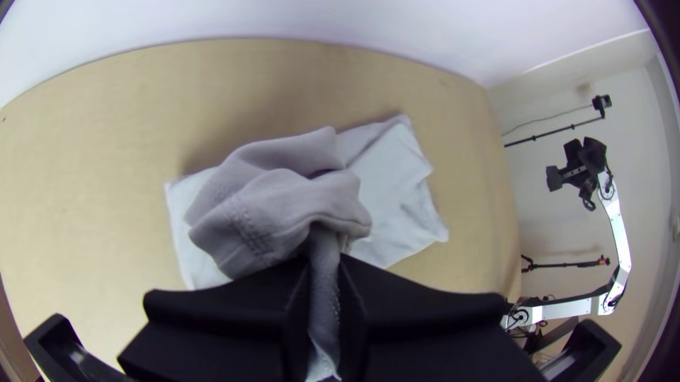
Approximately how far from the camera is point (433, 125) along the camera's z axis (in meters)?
0.448

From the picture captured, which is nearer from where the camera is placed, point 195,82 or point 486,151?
point 195,82

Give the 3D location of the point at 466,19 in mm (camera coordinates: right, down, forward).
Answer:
(278, -343, 326)

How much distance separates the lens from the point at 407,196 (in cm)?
35.4

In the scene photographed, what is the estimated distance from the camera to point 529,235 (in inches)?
52.52

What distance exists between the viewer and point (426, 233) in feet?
1.197

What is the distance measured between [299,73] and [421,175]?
0.777ft

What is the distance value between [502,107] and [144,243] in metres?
1.734

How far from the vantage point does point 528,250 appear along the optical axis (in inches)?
53.75

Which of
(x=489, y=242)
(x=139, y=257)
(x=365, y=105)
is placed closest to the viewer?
(x=139, y=257)

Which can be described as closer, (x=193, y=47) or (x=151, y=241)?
(x=151, y=241)

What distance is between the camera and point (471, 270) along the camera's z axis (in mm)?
458

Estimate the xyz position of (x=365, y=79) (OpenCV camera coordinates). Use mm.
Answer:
(69, -193, 377)

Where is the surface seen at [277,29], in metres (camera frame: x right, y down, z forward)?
(-0.071, -0.247, 0.302)

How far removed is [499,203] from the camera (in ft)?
1.869

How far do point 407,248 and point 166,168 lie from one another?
0.347m

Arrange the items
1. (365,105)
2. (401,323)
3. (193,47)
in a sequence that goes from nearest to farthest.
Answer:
(401,323) < (193,47) < (365,105)

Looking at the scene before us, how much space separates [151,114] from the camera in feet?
0.715

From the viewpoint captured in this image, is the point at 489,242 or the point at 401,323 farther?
the point at 489,242

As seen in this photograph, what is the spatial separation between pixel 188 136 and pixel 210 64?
0.104 m

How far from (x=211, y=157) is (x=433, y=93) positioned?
464 millimetres

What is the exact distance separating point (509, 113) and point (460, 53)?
113.1 centimetres

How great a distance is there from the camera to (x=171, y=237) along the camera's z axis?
0.715 feet
